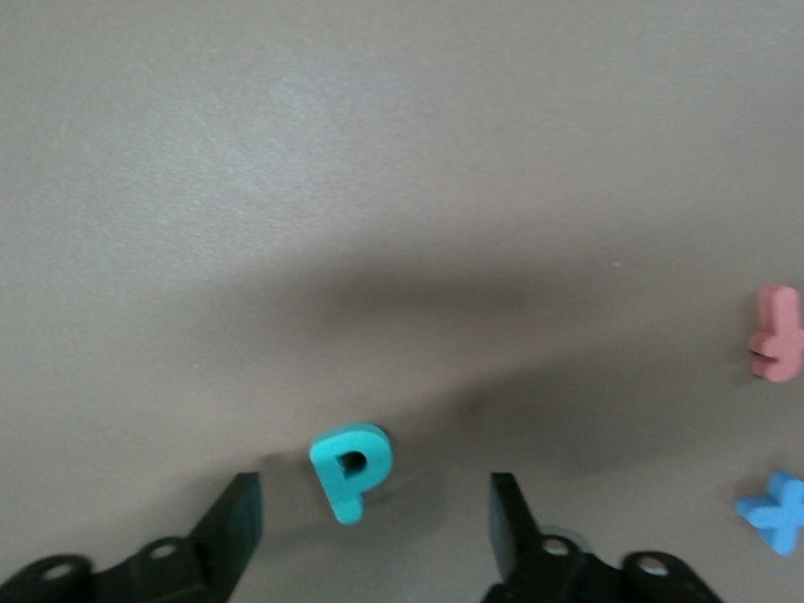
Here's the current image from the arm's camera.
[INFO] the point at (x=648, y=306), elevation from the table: 0 centimeters
